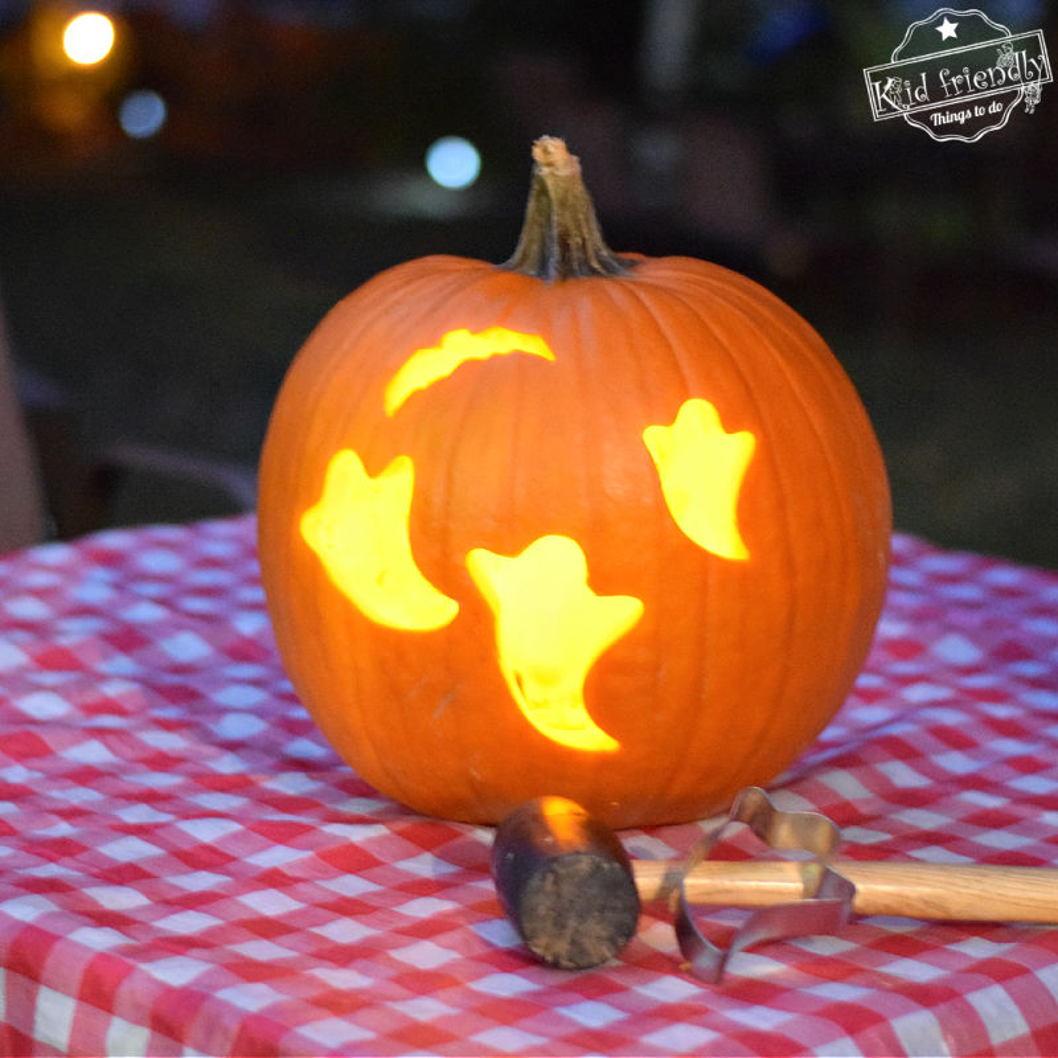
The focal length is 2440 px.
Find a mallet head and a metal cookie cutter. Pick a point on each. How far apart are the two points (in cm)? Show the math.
Mallet head: at (565, 882), depth: about 100.7 cm
Metal cookie cutter: at (773, 917), depth: about 102.9 cm
Difference across the image: about 8.9 cm
Depth difference = 102.9 - 100.7 = 2.2 cm
Straight-line distance = sqrt(difference across the image^2 + depth difference^2) = sqrt(8.9^2 + 2.2^2) = 9.2 cm
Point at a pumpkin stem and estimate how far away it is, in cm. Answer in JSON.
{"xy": [561, 222], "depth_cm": 120.2}
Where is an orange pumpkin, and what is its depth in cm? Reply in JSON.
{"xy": [571, 524], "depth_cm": 113.3}
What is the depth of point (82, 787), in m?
1.228
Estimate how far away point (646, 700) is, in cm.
115.5
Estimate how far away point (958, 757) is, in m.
1.277
